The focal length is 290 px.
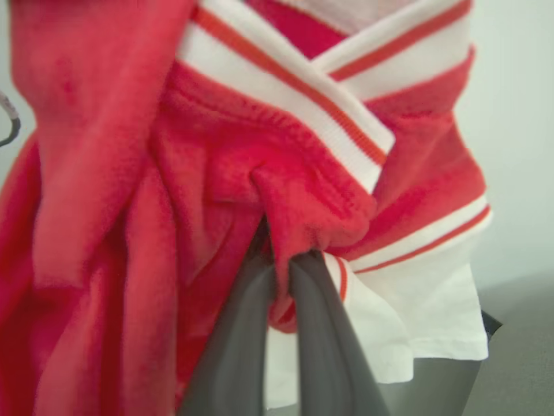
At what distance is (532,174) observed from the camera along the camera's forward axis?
39.4 centimetres

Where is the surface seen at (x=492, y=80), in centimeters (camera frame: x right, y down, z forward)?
(28.8, -17.0, 38.2)

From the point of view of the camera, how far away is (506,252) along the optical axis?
46.5 cm

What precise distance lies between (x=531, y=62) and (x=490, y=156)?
0.131 metres

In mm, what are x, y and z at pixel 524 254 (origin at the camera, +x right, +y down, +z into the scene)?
(383, 72, 446)

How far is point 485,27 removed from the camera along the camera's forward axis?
0.361 meters

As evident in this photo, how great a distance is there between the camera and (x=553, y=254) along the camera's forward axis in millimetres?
416

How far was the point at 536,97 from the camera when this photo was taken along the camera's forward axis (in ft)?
1.164

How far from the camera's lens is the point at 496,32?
0.356m

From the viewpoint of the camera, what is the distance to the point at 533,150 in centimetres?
38.2

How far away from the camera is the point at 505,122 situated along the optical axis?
39.2 centimetres

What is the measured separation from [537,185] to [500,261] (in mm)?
147

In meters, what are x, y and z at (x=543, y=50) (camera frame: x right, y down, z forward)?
(0.313, -0.184, 0.329)

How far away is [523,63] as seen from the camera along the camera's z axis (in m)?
0.350
